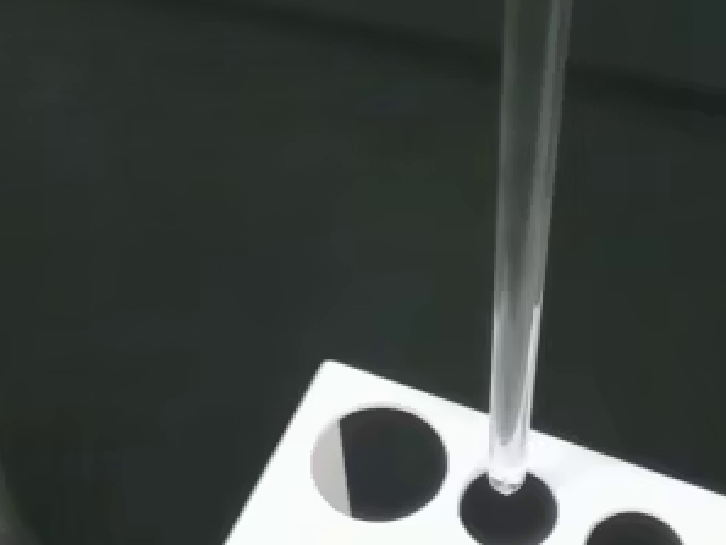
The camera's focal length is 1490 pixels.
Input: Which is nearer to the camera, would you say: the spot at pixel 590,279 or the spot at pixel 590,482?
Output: It looks like the spot at pixel 590,482 is nearer.
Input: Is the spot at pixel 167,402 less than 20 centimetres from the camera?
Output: No
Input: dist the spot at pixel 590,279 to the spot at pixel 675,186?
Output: Around 4.9 centimetres.
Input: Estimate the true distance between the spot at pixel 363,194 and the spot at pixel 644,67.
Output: roughly 11.5 centimetres
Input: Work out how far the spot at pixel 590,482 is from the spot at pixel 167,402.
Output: Straight line: 16.5 centimetres.
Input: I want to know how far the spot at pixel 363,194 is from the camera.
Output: It's about 50.3 centimetres away.
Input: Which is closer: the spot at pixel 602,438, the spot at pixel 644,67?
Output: It looks like the spot at pixel 602,438 is nearer.
